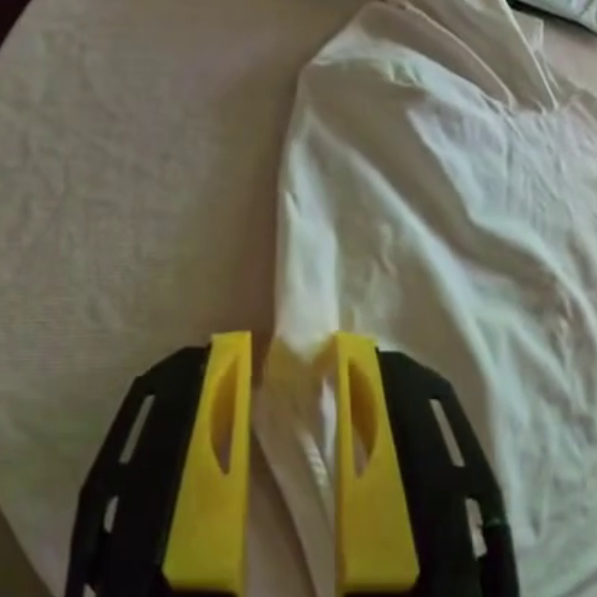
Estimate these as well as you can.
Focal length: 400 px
nearest to cam (the spot at (x=524, y=452)|the spot at (x=25, y=452)): the spot at (x=25, y=452)
nearest to cam (the spot at (x=313, y=517)|the spot at (x=429, y=237)): the spot at (x=313, y=517)
nearest to cam (the spot at (x=280, y=75)|the spot at (x=2, y=147)): the spot at (x=2, y=147)
distance between the spot at (x=313, y=517) and the spot at (x=524, y=452): 12.0cm
the spot at (x=346, y=194) distance from viewpoint: 19.4cm
